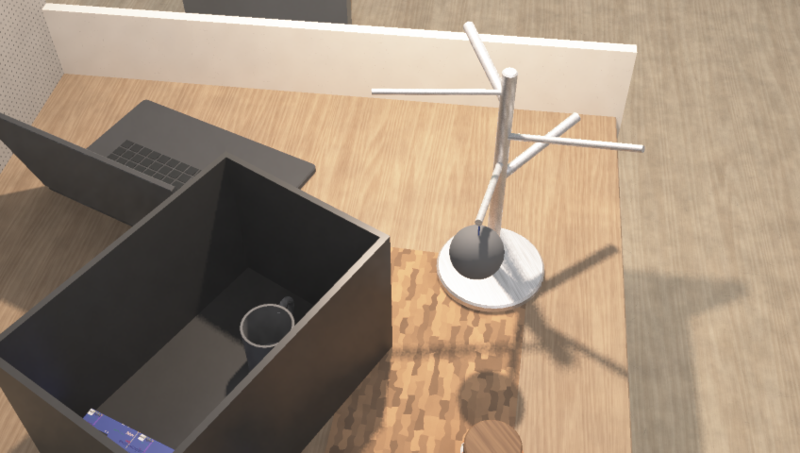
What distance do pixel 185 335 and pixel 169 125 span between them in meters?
0.438

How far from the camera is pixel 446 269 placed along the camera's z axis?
1284mm

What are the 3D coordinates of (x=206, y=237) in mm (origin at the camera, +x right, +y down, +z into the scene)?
(-256, 14, 1183)

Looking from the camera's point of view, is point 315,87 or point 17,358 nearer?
point 17,358

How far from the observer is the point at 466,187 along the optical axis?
141.8cm

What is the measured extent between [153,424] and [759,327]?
1.544m

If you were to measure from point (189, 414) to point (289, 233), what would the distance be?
0.861 feet

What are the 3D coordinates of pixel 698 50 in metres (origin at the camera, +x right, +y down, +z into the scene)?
(0.963, -0.568, 2.890)

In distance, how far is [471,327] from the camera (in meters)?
1.230

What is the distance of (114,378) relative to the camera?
1147 mm

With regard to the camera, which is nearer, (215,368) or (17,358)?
(17,358)

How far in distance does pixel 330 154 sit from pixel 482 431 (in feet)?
2.031

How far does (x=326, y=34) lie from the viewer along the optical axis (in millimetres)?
1487

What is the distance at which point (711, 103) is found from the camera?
270.8cm

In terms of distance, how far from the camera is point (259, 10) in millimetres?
2066

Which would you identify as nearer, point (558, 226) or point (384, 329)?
point (384, 329)

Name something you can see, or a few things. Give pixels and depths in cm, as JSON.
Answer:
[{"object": "ball", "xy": [476, 252], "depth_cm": 104.7}]

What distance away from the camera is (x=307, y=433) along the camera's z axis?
109.3 centimetres
